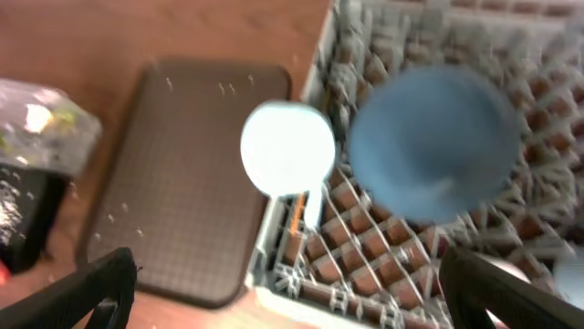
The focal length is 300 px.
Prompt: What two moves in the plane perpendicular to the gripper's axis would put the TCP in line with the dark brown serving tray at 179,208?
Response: Go 0.181 m to the left and 0.197 m down.

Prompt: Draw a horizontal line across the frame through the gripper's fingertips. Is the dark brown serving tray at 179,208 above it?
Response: Yes.

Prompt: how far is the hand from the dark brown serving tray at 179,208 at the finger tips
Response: 0.429 m away.

